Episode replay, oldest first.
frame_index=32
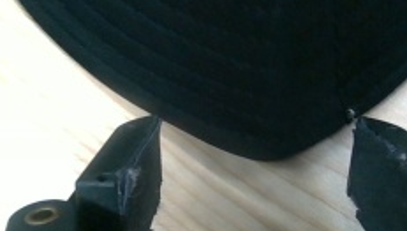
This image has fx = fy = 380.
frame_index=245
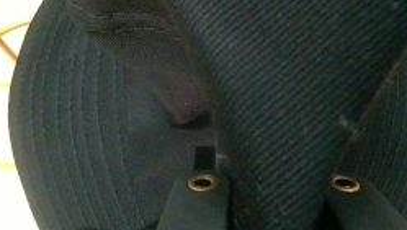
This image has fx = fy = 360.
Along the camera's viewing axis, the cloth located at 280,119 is 6.5 cm out.
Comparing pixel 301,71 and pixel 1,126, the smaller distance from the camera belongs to pixel 301,71.
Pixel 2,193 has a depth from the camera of 29.5 cm.
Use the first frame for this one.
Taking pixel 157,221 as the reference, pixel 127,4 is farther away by 2.9 cm.
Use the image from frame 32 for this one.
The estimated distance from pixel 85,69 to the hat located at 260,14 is 6.6 cm.
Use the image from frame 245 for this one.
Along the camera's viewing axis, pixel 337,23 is 6.2 cm out.
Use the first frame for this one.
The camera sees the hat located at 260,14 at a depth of 13.9 cm.
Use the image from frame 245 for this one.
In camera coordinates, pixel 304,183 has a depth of 6.6 cm.
